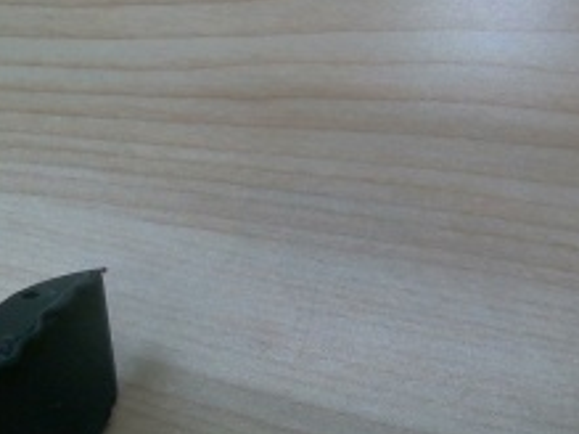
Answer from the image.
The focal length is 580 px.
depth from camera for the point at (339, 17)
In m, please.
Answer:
0.139 m
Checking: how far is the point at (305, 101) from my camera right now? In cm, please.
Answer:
12.7 cm
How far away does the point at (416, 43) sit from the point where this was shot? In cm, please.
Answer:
13.3 cm
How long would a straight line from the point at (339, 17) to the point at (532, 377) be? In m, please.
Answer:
0.092 m
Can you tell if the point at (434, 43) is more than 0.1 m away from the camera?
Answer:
yes
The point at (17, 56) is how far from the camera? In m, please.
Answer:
0.141 m
